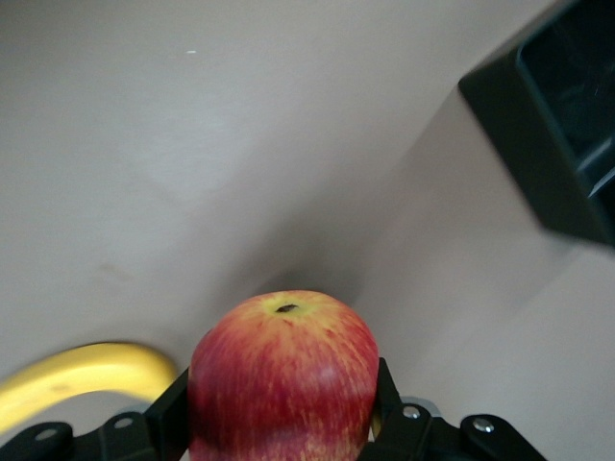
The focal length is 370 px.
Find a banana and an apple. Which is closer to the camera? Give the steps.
Banana: pixel (129, 369), depth ≈ 34.5 cm
Apple: pixel (282, 375), depth ≈ 11.2 cm
Compare the depths: 11.2 < 34.5
Closer: apple
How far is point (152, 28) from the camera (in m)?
0.338
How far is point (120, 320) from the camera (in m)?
0.370
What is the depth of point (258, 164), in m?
0.375
